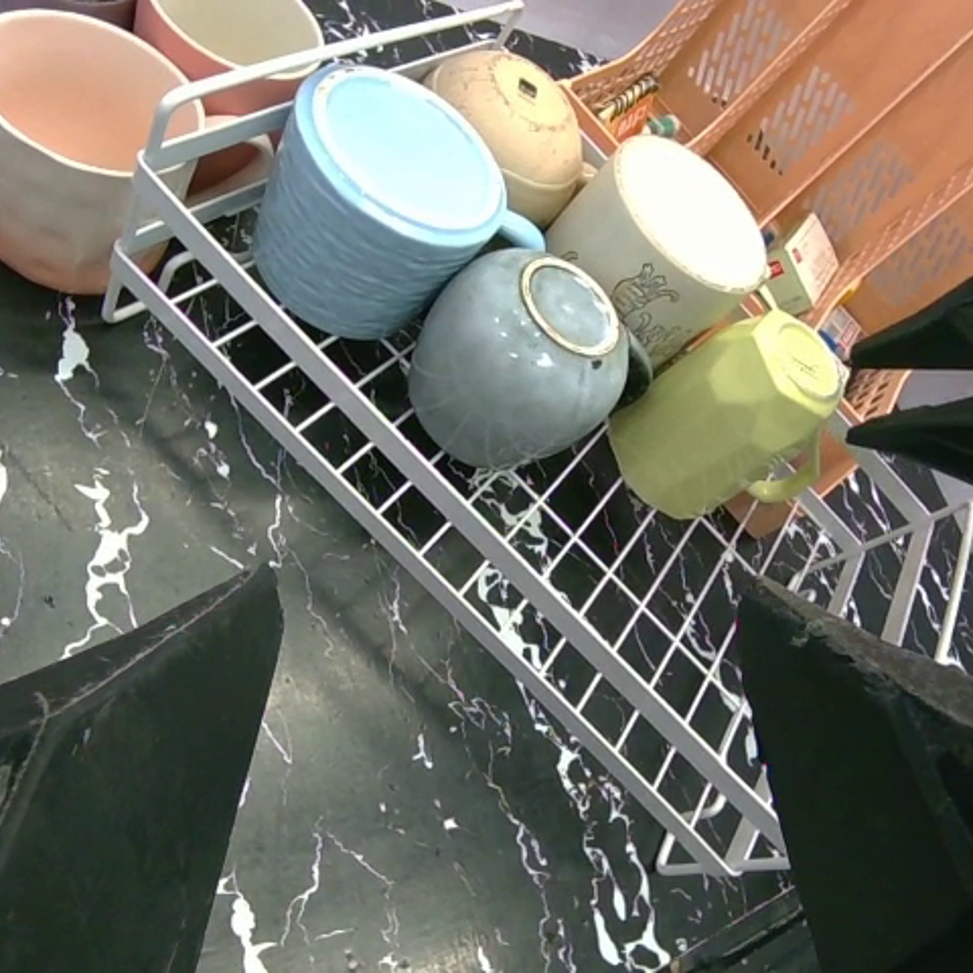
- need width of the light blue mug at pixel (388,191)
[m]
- It's about 0.121 m across.
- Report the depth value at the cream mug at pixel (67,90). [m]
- Its depth is about 0.348 m.
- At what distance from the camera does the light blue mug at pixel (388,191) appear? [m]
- Maybe 0.327 m.
